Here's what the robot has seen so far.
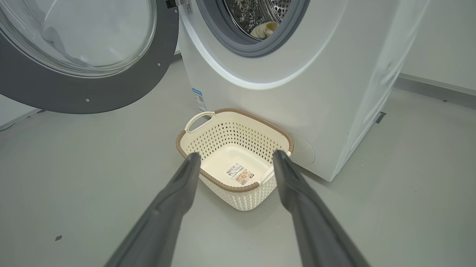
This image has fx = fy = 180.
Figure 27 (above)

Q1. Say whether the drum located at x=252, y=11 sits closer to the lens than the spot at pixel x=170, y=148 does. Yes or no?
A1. Yes.

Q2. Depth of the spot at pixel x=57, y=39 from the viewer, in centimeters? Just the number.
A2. 35

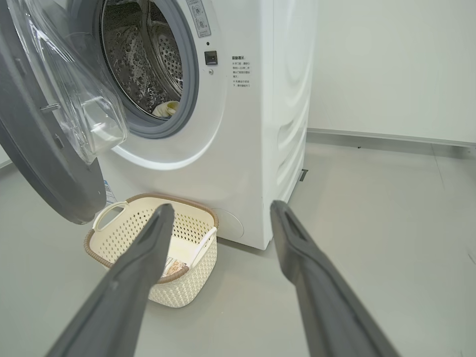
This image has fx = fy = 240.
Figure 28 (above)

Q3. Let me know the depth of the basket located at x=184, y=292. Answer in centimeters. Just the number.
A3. 48

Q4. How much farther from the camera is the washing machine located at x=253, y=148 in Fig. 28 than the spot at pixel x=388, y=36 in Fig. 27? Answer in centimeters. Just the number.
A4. 20

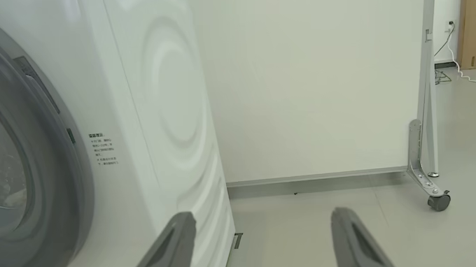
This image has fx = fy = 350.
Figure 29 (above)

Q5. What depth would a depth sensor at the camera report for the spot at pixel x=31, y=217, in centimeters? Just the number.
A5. 54

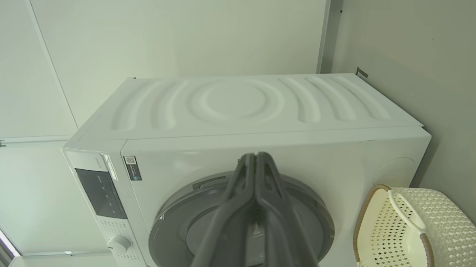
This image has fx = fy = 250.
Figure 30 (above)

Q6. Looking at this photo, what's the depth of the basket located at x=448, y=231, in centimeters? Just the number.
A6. 44

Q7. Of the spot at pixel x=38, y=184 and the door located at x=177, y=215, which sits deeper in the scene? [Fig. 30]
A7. spot at pixel x=38, y=184

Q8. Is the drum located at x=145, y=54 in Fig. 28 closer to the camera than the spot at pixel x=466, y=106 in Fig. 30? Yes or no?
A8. No.

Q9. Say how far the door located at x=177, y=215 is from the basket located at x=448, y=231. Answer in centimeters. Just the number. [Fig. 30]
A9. 55

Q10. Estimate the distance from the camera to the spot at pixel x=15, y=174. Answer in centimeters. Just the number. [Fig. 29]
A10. 60

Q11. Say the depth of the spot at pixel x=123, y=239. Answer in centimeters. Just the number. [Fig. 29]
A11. 54

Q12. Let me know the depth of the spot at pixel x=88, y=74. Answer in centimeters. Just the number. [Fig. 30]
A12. 111

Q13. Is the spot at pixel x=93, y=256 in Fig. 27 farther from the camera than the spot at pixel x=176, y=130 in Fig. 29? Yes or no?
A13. No.

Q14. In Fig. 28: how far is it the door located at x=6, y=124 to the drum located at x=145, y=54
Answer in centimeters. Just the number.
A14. 49

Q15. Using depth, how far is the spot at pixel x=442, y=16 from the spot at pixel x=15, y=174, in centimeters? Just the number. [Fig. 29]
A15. 331

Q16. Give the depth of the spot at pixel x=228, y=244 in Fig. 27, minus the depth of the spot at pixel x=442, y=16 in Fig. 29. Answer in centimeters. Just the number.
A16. -250

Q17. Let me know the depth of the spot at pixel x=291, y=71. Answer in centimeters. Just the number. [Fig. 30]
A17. 111

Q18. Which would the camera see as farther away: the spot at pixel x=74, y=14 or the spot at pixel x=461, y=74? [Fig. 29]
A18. spot at pixel x=461, y=74

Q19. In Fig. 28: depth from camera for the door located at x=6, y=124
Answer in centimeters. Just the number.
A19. 26

